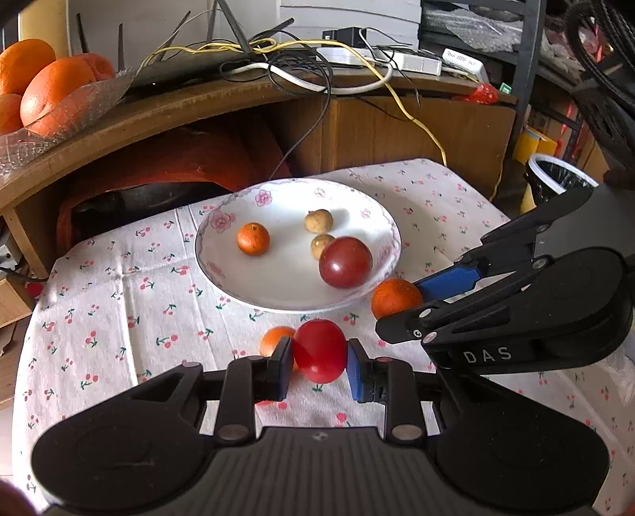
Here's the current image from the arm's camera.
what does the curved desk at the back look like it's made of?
it looks like it's made of wood.
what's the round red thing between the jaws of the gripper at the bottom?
a red tomato
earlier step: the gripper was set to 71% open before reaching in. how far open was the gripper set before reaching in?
it was set to 71% open.
Which lies at a shorter distance from the camera: the spot at pixel (179, 397) or the spot at pixel (89, 329)? Answer in JSON.
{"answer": "spot at pixel (179, 397)"}
Which is closer: the dark red tomato seen at (345, 261), the white-rimmed bin seen at (556, 174)? Answer in JSON.
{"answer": "dark red tomato"}
Give me the depth of the white flowered plate seen at (216, 270). (Unit: inches) Answer in JSON.
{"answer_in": 9.3}
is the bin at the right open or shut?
open
distance camera the curved wooden shelf seen at (198, 106)
(Unit: inches) Answer in JSON.
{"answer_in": 9.2}
